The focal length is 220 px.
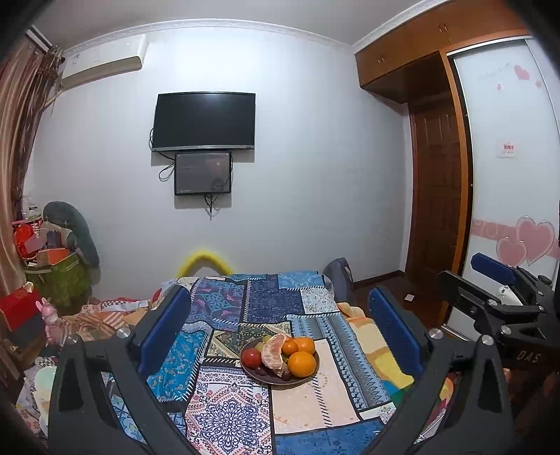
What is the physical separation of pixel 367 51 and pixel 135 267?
280.9cm

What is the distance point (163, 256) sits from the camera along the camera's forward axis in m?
1.411

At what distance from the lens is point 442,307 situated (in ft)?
3.605

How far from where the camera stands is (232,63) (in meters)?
1.331

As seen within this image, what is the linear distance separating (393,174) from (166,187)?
83.68 inches

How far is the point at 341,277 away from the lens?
5.421ft

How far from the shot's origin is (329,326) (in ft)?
2.008

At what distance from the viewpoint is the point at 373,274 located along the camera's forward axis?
212.4 centimetres

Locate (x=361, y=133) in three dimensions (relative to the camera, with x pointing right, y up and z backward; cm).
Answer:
(76.2, 86.9, -180.0)

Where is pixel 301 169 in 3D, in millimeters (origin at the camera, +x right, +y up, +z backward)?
(168, 444, -1661)

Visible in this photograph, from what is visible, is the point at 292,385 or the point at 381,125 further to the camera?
the point at 381,125

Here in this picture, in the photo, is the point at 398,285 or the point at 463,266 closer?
the point at 463,266

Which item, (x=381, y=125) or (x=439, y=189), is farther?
(x=381, y=125)

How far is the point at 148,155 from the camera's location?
1.269 m

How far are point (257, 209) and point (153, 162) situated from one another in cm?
85.5

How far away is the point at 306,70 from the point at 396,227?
183.7 centimetres

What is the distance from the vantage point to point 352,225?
1909 mm

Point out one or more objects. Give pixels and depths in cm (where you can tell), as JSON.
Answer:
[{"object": "patchwork blanket", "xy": [224, 413]}, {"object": "fruit plate", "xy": [279, 380], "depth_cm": 39.0}]
